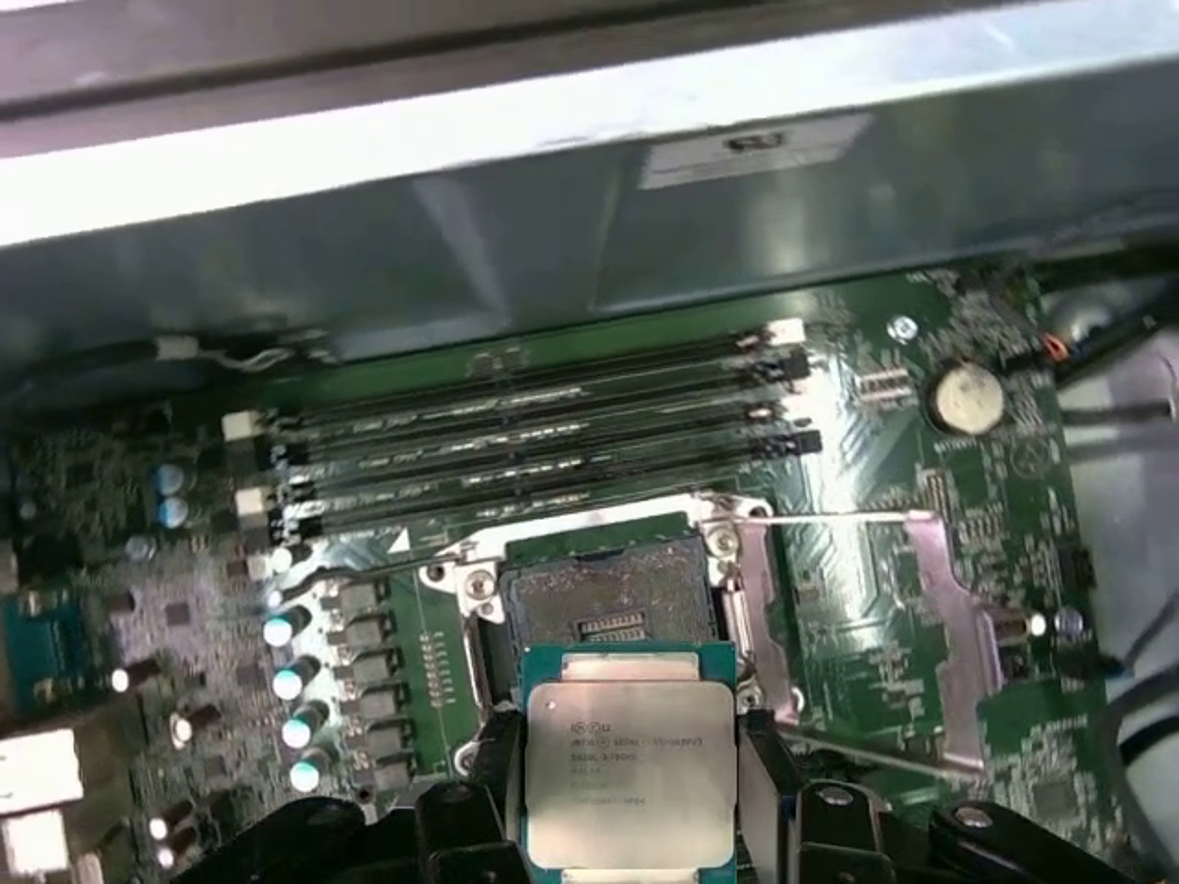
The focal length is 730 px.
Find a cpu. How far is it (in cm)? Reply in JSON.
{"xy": [629, 763], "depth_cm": 15.1}
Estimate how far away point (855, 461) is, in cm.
21.5
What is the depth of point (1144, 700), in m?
0.190
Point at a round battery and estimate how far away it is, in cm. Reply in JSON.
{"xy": [964, 395], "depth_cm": 21.0}
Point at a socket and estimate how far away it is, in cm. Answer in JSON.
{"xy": [610, 592], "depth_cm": 21.0}
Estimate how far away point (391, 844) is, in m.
0.103
